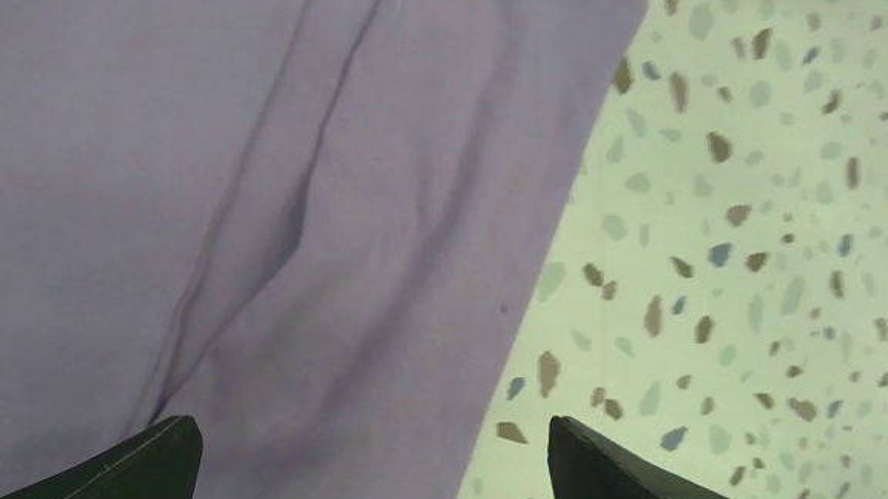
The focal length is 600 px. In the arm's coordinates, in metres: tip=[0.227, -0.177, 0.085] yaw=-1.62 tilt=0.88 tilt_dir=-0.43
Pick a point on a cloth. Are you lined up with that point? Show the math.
Cloth: pixel (245, 194)
Spot straight below the gripper: (294, 389)
Offset right in the picture ≈ -0.016 m
Offset up in the picture ≈ 0.067 m
Picture right, in the arm's axes = (cos(yaw), sin(yaw)) = (cos(-1.62), sin(-1.62)) = (-0.049, -0.999)
Picture up, in the arm's axes = (-sin(yaw), cos(yaw)) = (0.999, -0.049)
Move = offset right · picture right + offset up · picture up = -0.016 · (-0.049, -0.999) + 0.067 · (0.999, -0.049) = (0.068, 0.013) m
Target = tip + move = (0.227, -0.177) + (0.068, 0.013) = (0.295, -0.164) m
Length of the move = √(0.068² + 0.013²) = 0.069 m
Lined up (within 0.02 m)? 0.069 ≥ 0.02, so no
